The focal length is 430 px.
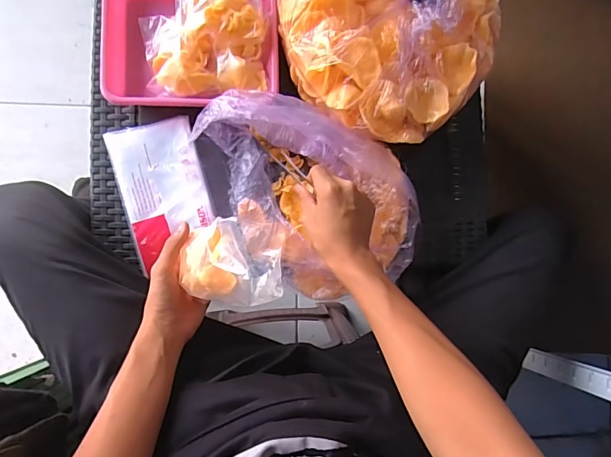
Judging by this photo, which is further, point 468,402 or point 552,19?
point 552,19

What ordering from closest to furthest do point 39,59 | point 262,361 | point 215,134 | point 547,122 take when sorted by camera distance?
point 262,361 < point 215,134 < point 547,122 < point 39,59

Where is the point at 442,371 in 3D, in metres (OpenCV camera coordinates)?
(0.113, 0.118, 0.355)

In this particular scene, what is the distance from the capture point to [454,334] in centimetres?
49.9

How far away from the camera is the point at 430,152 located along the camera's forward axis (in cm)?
61.8

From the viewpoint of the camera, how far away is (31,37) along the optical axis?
1.024 m

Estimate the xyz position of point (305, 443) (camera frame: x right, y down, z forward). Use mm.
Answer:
(0, 174, 348)

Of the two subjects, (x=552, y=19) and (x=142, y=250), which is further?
(x=552, y=19)

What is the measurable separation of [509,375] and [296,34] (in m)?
0.474

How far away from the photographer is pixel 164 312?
441mm

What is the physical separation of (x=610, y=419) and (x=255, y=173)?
1115mm

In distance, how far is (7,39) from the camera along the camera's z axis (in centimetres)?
101.2

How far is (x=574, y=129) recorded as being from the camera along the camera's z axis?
0.758 meters

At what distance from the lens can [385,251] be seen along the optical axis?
55.5 cm

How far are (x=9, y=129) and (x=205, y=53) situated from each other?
666 mm

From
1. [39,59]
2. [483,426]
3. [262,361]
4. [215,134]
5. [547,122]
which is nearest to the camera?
[483,426]

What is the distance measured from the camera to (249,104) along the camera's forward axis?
52.4 cm

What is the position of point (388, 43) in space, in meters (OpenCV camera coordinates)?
(0.096, -0.213, 0.494)

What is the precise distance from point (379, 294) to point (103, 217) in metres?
0.377

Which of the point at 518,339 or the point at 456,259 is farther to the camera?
the point at 456,259

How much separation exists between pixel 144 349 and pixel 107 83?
1.095ft

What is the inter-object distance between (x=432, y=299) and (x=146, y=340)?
33.7 cm

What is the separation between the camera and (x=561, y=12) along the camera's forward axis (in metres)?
0.856
